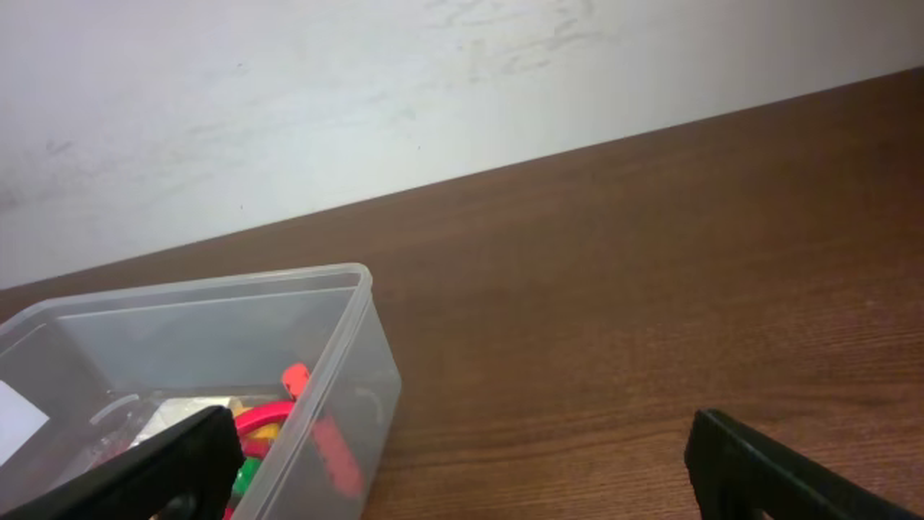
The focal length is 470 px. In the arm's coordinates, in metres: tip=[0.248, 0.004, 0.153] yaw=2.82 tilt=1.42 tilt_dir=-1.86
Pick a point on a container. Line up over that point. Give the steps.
Container: at (110, 353)
Spot straight below the gripper: below the image
Gap right in the image ≈ -0.333 m
Gap up in the image ≈ 0.221 m
Image right, in the arm's axes = (cos(yaw), sin(yaw)) = (cos(2.82), sin(2.82)) = (-0.949, 0.316)
Image up, in the arm's axes = (-sin(yaw), cos(yaw)) = (-0.316, -0.949)
Move = gap right * image right + gap up * image up = -0.333 * (-0.949, 0.316) + 0.221 * (-0.316, -0.949) = (0.246, -0.315) m
Goal = tip + move = (0.248, 0.004) + (0.246, -0.315) = (0.494, -0.311) m
Length of the move = sqrt(0.246^2 + (-0.315)^2) = 0.400 m
Lined up before moving (within 0.02 m)? 0.400 >= 0.02, so no
